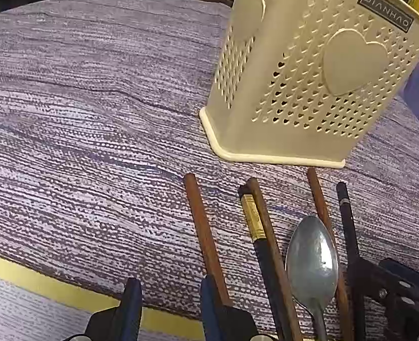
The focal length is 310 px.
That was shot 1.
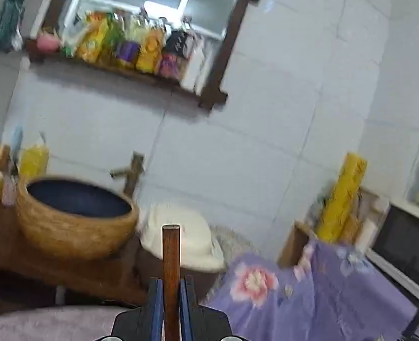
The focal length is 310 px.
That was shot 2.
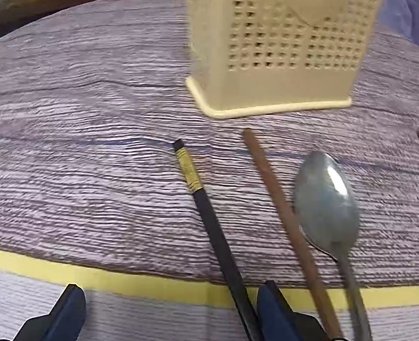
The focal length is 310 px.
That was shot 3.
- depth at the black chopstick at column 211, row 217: 15 cm.
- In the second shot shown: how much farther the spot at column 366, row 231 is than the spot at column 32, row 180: 21 cm.
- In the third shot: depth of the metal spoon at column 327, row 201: 14 cm.
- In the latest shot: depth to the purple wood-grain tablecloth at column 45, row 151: 18 cm.
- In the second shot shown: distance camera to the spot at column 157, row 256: 72 cm.
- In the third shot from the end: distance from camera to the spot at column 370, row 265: 16 cm.
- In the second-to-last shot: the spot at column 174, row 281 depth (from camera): 11 cm.
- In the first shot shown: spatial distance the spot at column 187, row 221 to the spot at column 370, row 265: 11 cm.
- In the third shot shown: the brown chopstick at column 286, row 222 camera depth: 15 cm.
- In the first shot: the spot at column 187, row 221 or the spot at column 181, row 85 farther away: The spot at column 181, row 85.
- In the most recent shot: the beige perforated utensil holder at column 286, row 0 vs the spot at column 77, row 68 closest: The beige perforated utensil holder at column 286, row 0.
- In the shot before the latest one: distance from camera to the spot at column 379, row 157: 120 cm.
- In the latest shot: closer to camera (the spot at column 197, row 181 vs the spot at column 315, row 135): The spot at column 197, row 181.
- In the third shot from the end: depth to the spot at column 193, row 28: 40 cm.
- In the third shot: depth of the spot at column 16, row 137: 19 cm.
